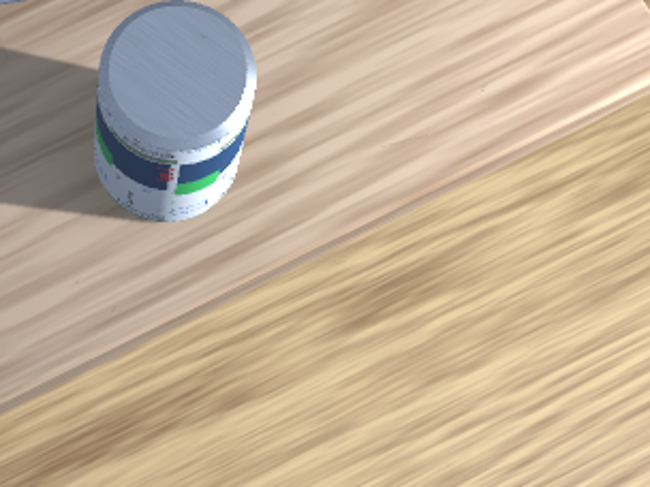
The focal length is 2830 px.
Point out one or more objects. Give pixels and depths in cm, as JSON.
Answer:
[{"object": "can", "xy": [172, 110], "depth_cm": 117.3}]

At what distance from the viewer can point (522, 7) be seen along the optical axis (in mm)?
1330

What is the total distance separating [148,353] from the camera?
6.204ft

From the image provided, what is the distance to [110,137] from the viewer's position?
120.4 cm

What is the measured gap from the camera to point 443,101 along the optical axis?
4.312ft

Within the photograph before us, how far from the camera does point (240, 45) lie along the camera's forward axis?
1183mm

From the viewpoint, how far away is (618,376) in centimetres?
191.8
